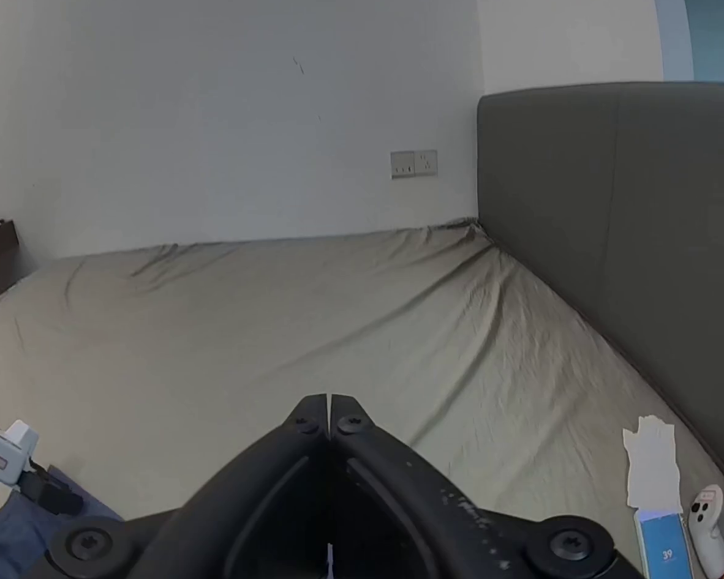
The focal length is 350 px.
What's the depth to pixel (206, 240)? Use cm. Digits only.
130.2
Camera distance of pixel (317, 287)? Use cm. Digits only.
93.0
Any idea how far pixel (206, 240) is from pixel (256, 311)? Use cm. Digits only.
64.9
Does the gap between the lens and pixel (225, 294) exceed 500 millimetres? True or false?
True.
